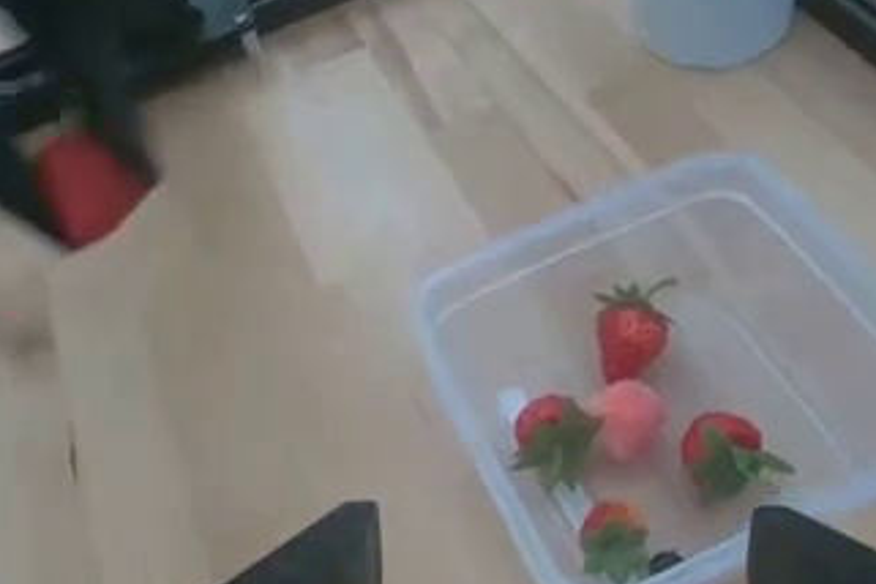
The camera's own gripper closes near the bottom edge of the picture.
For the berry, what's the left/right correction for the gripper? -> left by 0.14 m
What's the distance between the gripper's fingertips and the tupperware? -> 0.30 m
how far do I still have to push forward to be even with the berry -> 0.19 m
